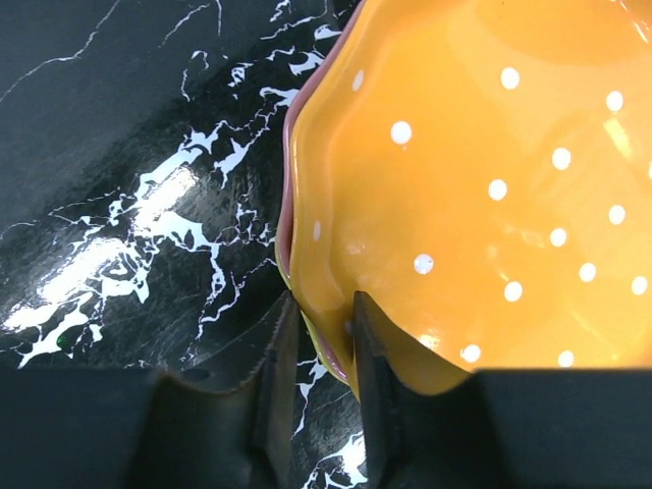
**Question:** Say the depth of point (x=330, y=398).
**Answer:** Approximately 0.19 m

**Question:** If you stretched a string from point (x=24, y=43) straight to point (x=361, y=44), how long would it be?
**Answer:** Approximately 0.14 m

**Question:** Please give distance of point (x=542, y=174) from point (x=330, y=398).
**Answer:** Approximately 0.14 m

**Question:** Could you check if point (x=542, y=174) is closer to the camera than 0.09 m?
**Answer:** No

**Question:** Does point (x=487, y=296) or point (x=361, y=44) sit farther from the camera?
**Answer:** Point (x=487, y=296)

